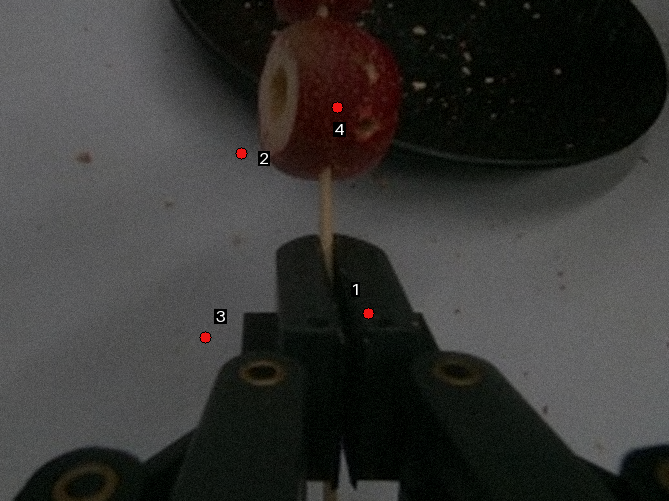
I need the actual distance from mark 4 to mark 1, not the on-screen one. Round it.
3 centimetres
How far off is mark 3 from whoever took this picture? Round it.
14 centimetres
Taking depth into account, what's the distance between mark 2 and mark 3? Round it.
7 centimetres
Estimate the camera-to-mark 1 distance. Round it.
8 centimetres
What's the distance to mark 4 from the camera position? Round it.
8 centimetres
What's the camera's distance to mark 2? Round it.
18 centimetres
